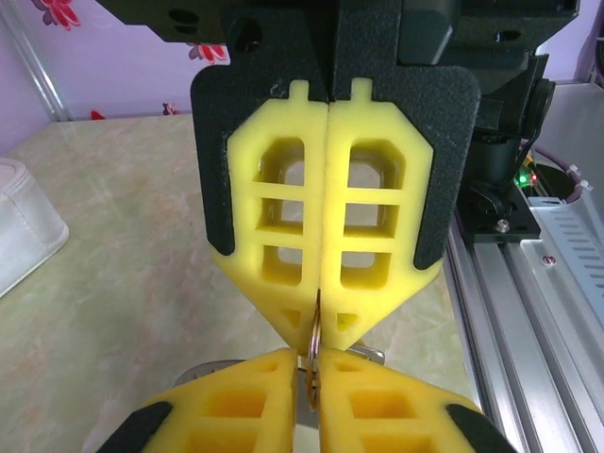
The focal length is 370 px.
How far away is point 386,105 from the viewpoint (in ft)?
0.213

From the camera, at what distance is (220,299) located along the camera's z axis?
0.335m

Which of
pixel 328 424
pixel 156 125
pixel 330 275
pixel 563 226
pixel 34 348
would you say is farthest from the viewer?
pixel 156 125

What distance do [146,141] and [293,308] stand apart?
24.54 inches

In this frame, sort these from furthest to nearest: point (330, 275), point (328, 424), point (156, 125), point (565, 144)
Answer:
point (156, 125), point (565, 144), point (330, 275), point (328, 424)

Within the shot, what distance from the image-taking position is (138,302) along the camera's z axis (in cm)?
34.3

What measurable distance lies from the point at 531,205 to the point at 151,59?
685mm

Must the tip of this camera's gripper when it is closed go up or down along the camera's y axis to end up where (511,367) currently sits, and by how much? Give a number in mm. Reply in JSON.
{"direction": "down", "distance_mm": 70}

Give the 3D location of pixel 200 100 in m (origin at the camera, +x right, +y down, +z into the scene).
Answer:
(-0.019, -0.024, 0.069)

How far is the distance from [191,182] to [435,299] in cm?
34.9

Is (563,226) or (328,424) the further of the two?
(563,226)

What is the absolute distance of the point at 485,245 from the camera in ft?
1.154

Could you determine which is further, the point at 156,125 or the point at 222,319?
the point at 156,125

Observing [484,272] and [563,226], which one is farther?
[563,226]

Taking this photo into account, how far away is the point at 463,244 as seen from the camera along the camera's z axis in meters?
0.357

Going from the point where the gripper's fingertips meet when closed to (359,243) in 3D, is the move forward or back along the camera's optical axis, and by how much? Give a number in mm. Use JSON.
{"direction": "back", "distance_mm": 17}

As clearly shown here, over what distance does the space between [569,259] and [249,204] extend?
35.3cm

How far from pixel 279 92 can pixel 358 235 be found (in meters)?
0.033

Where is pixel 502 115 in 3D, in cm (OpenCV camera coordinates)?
(18.0, -9.9, 33.0)

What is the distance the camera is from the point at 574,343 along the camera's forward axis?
26.5 centimetres

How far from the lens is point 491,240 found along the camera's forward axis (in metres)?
0.351

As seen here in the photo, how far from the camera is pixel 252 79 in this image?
0.067m

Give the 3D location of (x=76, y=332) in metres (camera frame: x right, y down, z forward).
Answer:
(-0.198, 0.094, 0.323)

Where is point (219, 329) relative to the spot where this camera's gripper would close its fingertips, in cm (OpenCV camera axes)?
(-7.0, 5.7, 21.4)

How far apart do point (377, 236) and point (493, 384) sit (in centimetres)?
23.4

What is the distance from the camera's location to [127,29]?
2.213ft

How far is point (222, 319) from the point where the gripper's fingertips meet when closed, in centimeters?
23.9
